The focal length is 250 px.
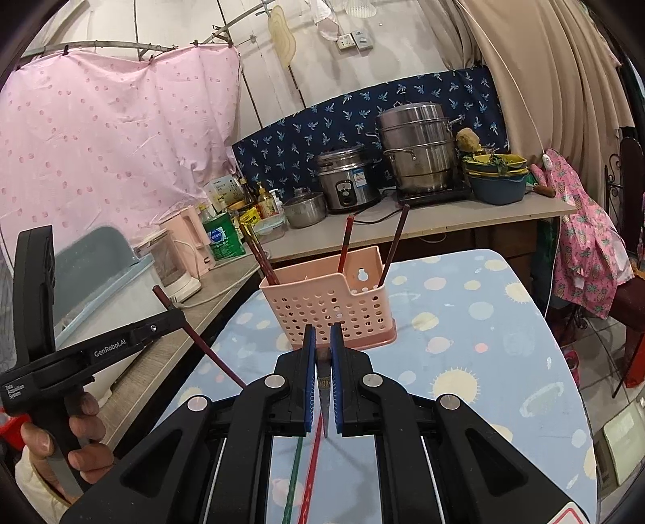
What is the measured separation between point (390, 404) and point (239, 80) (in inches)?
65.04

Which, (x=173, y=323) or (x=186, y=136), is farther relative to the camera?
(x=186, y=136)

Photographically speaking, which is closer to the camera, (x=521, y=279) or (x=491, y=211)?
(x=491, y=211)

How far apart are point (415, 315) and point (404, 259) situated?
40.3 cm

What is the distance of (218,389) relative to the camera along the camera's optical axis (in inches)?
15.75

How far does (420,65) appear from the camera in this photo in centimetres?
89.0

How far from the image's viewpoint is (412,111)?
26.45 inches

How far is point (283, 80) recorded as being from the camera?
1.089 metres

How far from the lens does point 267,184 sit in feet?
4.499

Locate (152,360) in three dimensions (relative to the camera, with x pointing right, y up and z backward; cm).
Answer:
(-37.9, -19.9, -42.9)

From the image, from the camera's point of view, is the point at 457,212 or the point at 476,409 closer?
the point at 476,409

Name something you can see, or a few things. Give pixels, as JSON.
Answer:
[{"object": "brown chopstick", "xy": [323, 382]}]

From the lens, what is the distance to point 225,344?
20.62 inches

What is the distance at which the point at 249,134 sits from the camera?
4.239 ft

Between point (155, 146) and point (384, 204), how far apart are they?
3.312 feet

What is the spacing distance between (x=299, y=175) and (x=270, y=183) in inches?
7.28

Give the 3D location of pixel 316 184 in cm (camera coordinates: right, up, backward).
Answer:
(-4.4, 47.0, -130.7)

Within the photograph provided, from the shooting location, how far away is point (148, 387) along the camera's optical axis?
1.149ft
